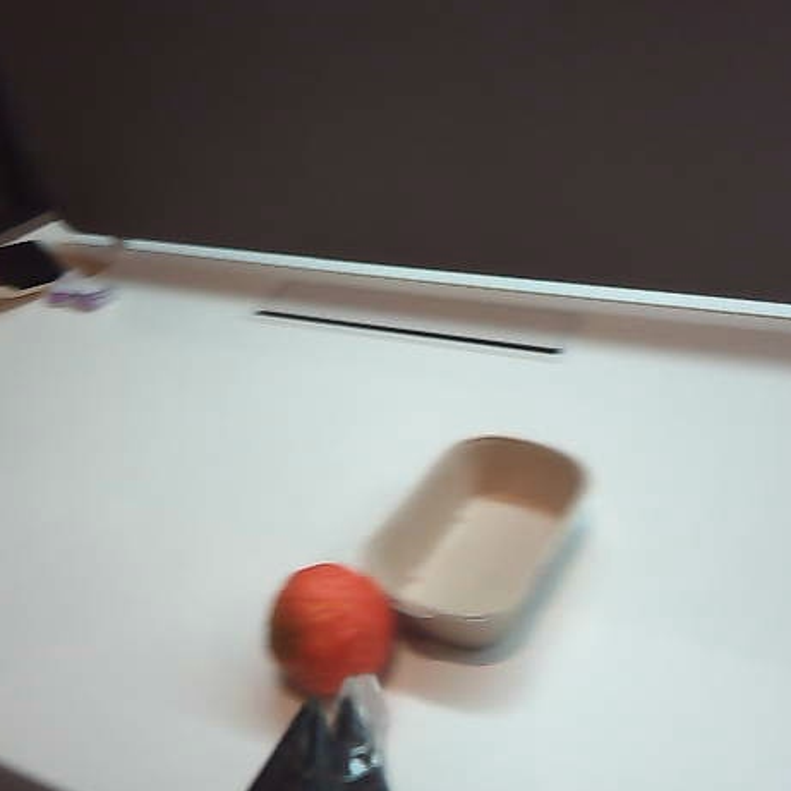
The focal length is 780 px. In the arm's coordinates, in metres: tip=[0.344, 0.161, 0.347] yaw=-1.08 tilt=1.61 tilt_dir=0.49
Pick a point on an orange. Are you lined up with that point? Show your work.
Orange: at (332, 628)
Where the gripper would land if it went straight down: below the picture
Gap right in the picture ≈ -0.057 m
Gap up in the picture ≈ 0.256 m
Picture right, in the arm's axes = (cos(yaw), sin(yaw)) = (cos(-1.08), sin(-1.08)) = (0.471, -0.882)
Picture up, in the arm's axes = (-sin(yaw), cos(yaw)) = (0.882, 0.471)
Move = gap right × picture right + gap up × picture up = -0.057 × (0.471, -0.882) + 0.256 × (0.882, 0.471) = (0.199, 0.171) m
New position = tip + move = (0.344, 0.161) + (0.199, 0.171) = (0.543, 0.332) m
Length of the move = √(0.199² + 0.171²) = 0.262 m
Lined up (within 0.02 m)? 0.262 ≥ 0.02, so no
